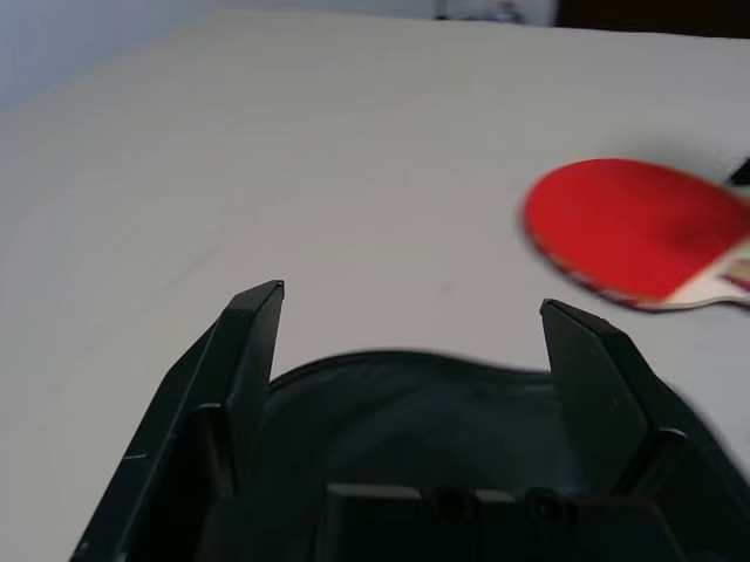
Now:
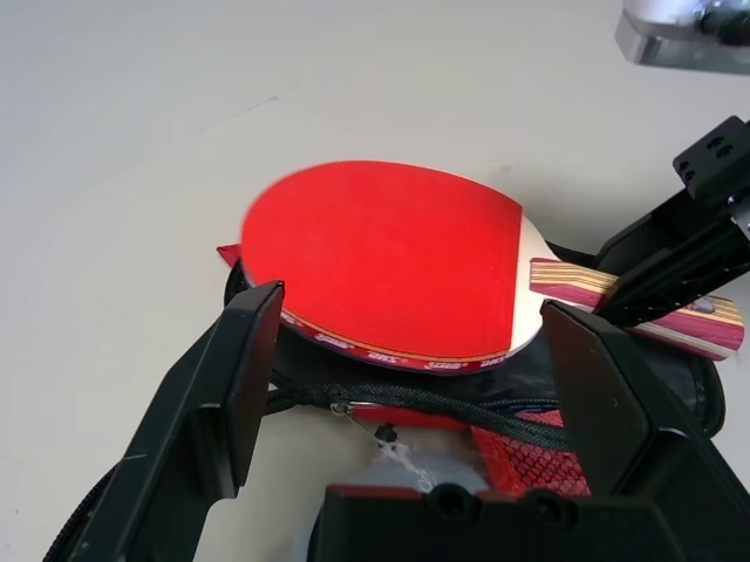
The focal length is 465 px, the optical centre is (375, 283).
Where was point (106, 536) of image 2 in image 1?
on the gripper
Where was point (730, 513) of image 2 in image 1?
on the gripper
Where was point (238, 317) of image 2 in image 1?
on the gripper
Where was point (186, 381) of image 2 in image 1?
on the gripper
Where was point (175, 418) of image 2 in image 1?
on the gripper
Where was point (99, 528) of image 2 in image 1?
on the gripper
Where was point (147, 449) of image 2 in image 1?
on the gripper
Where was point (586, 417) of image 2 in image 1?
on the gripper
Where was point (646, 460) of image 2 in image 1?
on the gripper
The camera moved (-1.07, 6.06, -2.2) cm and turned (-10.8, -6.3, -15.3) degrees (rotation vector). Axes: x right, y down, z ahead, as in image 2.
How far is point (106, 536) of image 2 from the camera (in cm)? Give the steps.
Match in image 1: it moves with the camera, so can't triangulate
Depth ≈ 5.7 cm
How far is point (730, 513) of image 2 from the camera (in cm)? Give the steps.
Match in image 1: it moves with the camera, so can't triangulate
Depth ≈ 6.8 cm
